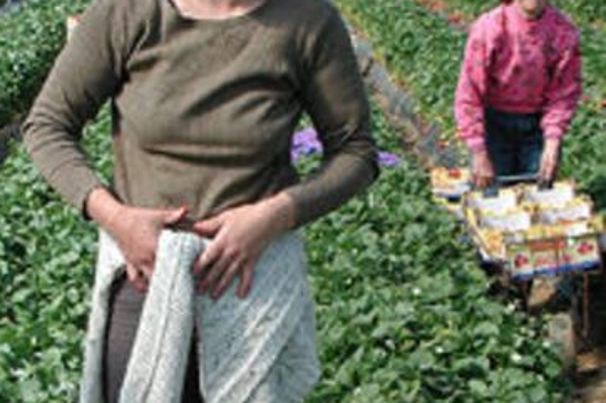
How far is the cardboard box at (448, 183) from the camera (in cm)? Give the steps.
Endpoints: (430, 183), (471, 183)
Actual span ≈ 19.8 cm
Span in pixels = 471 - 430 = 41 px
Focal length ≈ 1470 px
Depth = focal length × actual span / span in pixels = 1470 × 19.8 / 41 = 709.9 cm
